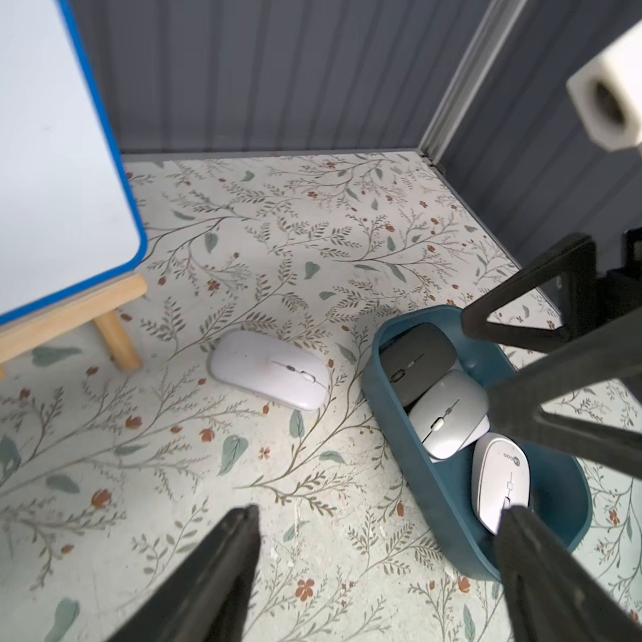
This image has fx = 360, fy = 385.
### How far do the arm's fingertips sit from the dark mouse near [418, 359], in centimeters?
28.1 centimeters

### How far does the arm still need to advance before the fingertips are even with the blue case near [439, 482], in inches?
5.5 inches

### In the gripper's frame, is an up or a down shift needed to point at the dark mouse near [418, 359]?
down

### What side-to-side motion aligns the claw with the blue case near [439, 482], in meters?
0.053 meters to the right

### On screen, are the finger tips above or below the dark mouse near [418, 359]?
below

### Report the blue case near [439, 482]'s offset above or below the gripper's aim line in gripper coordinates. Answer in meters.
0.151 meters down

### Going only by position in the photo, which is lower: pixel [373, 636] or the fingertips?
pixel [373, 636]

